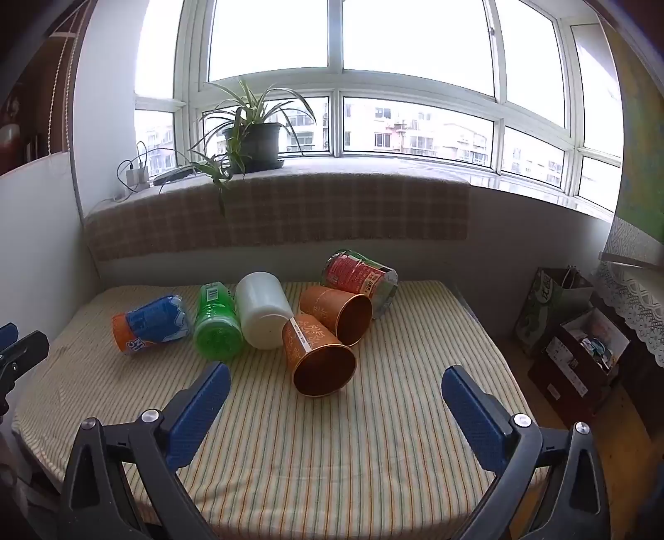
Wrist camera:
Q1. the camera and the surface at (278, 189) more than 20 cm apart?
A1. Yes

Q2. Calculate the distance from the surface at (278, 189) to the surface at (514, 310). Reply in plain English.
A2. Estimated: 71.9 cm.

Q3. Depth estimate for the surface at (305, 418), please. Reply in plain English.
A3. It's roughly 24.6 cm from the lens.

